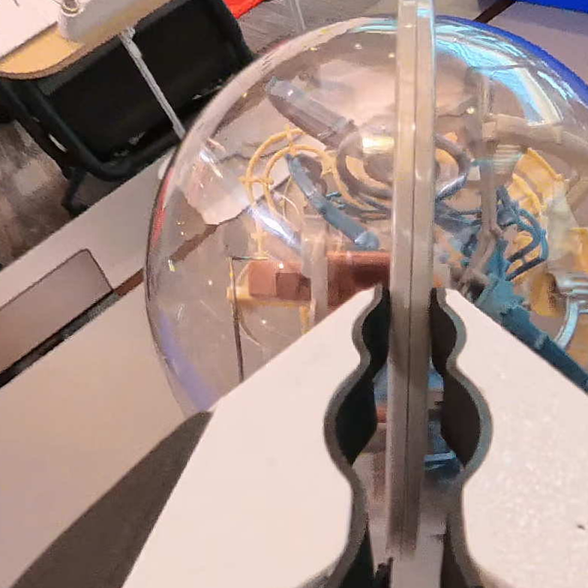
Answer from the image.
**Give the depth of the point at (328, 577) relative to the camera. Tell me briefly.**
Roughly 6.7 cm from the viewpoint.

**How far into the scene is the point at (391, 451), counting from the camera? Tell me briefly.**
The point at (391, 451) sits about 13.7 cm away.

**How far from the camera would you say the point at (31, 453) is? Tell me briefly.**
I'd say 46.2 cm.

